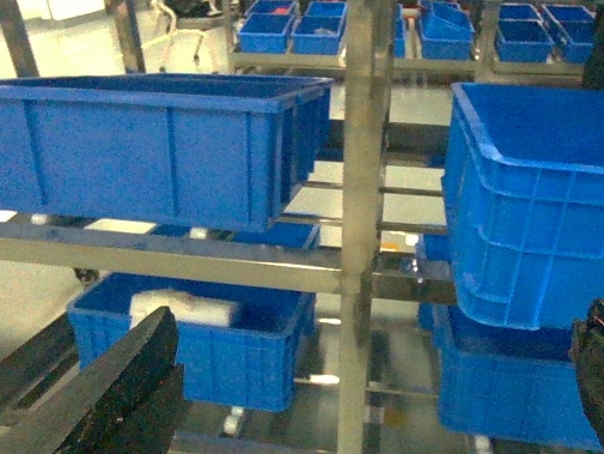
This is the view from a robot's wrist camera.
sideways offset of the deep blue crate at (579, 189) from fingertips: 184 millimeters to the right.
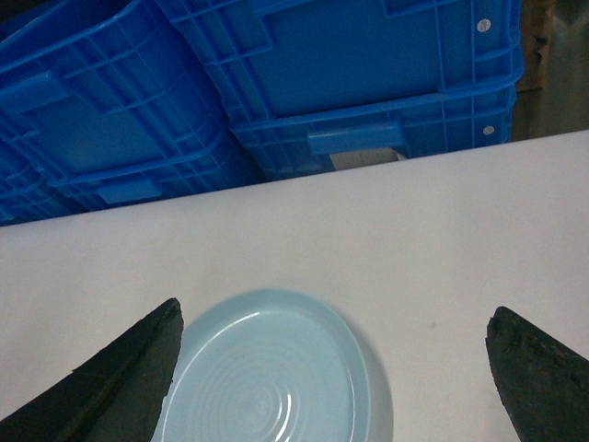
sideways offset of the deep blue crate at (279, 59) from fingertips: 35 millimeters to the left.
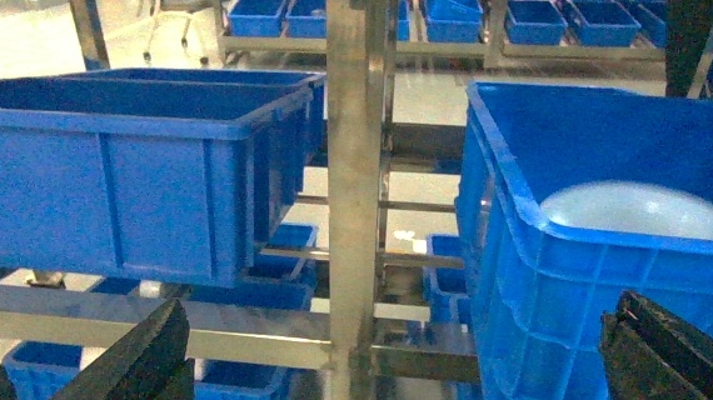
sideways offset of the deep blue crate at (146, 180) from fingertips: 210 millimeters to the left.
